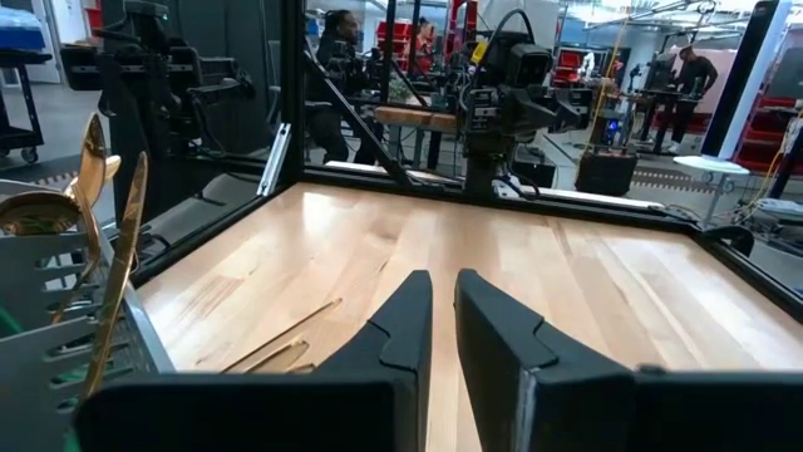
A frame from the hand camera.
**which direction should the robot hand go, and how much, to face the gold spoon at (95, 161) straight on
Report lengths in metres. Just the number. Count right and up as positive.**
-0.194, 0.006

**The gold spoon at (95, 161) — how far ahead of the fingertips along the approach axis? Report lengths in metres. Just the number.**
0.145

